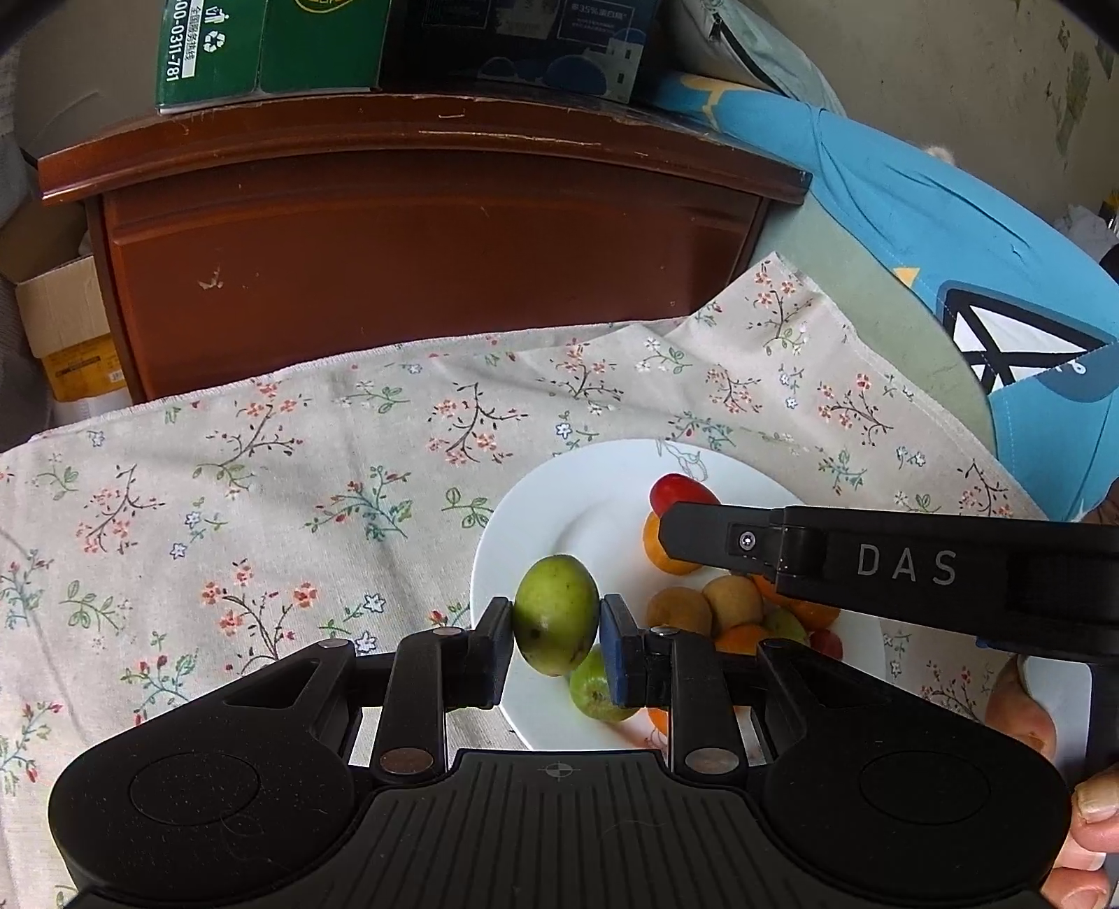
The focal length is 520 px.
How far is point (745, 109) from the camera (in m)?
0.347
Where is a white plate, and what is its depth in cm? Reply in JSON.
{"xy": [585, 503], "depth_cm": 25.3}
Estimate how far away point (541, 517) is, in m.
0.239
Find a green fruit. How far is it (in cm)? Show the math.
Position in the image: (557, 594)
Endpoints: (555, 555), (555, 675)
Size in pixels = 675 - 555 = 120 px
Real size ≈ 3.4 cm
Distance from the camera = focal length * real size / size in pixels = 520 * 3.4 / 120 = 14.7 cm
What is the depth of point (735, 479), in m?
0.284
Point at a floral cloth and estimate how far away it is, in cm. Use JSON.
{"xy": [184, 541], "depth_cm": 19.6}
